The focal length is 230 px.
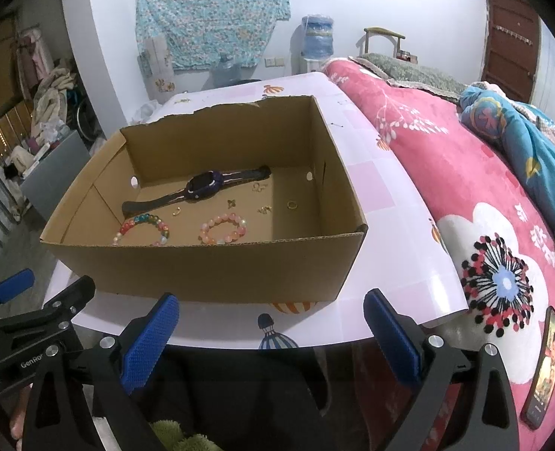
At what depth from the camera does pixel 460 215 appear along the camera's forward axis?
224 millimetres

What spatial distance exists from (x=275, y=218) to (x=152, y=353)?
221 mm

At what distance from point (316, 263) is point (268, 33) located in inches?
81.74

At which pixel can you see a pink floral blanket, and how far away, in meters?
[459,192], 0.242 meters

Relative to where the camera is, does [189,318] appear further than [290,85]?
No

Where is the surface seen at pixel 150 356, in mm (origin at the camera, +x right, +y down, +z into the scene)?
(-50, 52, 70)

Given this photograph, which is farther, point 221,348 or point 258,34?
point 258,34

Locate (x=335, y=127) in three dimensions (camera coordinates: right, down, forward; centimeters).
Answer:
(11.2, -18.8, 40.7)

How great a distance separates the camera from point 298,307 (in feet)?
0.690

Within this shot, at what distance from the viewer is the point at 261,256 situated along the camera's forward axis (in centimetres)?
13.7

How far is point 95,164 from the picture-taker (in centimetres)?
22.9

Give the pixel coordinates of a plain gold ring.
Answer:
(292,204)

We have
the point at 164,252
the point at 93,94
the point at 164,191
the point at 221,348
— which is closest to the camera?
the point at 164,252

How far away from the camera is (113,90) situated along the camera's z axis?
1.149 meters

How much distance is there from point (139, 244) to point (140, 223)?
0.039 meters

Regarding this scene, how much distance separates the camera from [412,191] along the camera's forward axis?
277mm

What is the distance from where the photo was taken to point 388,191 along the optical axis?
0.929 feet

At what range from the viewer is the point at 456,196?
240mm

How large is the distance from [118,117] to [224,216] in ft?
5.806
